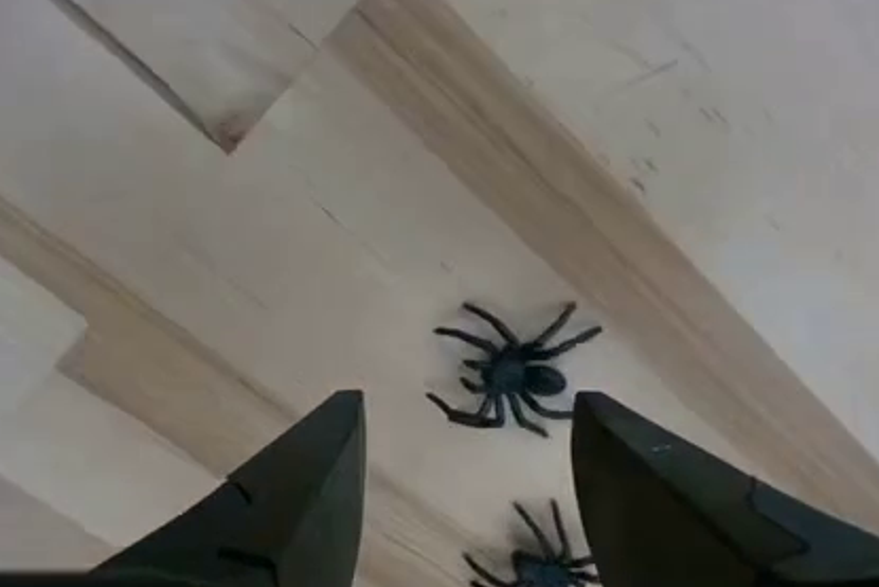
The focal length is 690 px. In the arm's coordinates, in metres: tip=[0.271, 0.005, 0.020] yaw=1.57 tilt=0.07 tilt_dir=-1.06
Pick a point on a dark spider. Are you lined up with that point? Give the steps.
Dark spider: at (519, 380)
Spot straight below the gripper: (483, 354)
Error right in the picture ≈ 0.007 m
Error up in the picture ≈ -0.005 m
Picture right, in the arm's axes = (cos(yaw), sin(yaw)) = (cos(1.57), sin(1.57)) = (0.001, 1.000)
Picture up, in the arm's axes = (-sin(yaw), cos(yaw)) = (-1.000, 0.001)
Move = error right × picture right + error up × picture up = 0.007 × (0.001, 1.000) + (-0.005) × (-1.000, 0.001) = (0.005, 0.007) m
Goal = tip + move = (0.271, 0.005) + (0.005, 0.007) = (0.276, 0.012) m
Length of the move = √(0.005² + 0.007²) = 0.009 m
Lined up (within 0.02 m)? 0.009 < 0.02, so yes
